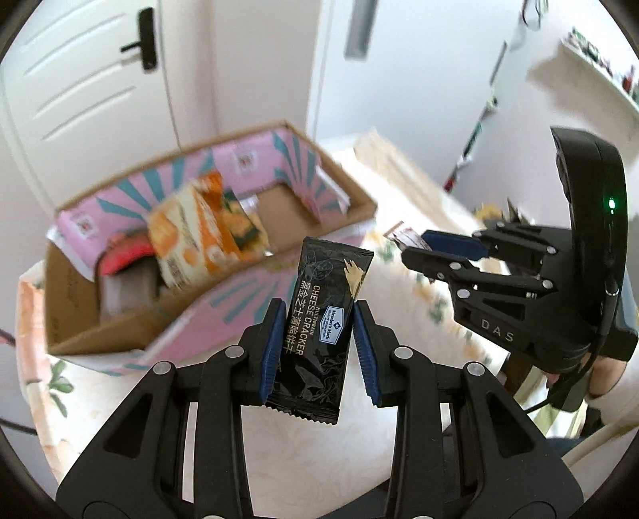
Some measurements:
(1) Compared to 0.061 m, is the black cheese cracker packet wider?
Solution: No
(2) In terms of distance to the camera, which is greater: the orange bag or the black cheese cracker packet?
Solution: The orange bag
